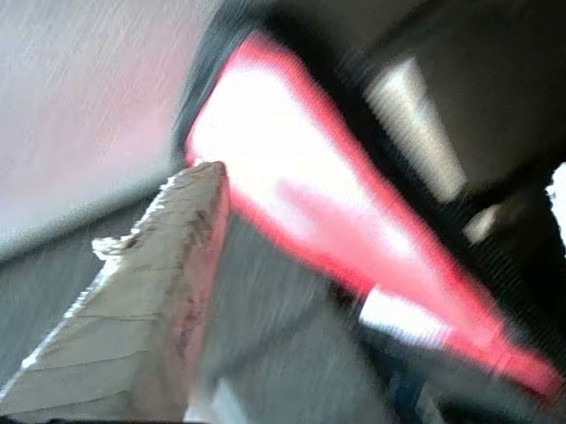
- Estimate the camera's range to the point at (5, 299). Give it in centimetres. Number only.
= 68.9
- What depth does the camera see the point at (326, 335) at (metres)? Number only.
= 0.793
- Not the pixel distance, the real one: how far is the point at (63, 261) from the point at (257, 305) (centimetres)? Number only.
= 26.1
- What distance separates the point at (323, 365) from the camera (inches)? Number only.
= 31.0
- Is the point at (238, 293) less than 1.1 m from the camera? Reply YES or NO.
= YES
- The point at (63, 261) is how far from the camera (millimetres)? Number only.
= 703
